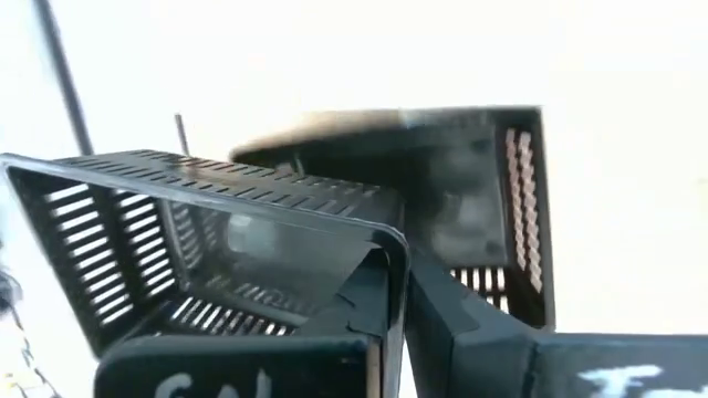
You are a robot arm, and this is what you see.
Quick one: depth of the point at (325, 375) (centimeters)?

3.6 cm.

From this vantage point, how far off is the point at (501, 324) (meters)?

0.061 m.

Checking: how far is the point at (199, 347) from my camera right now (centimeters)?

3.5 cm.

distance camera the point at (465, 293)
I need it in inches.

3.0 in.

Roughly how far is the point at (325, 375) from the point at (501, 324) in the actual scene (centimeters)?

3.8 cm.

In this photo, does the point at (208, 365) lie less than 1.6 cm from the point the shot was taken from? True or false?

False.

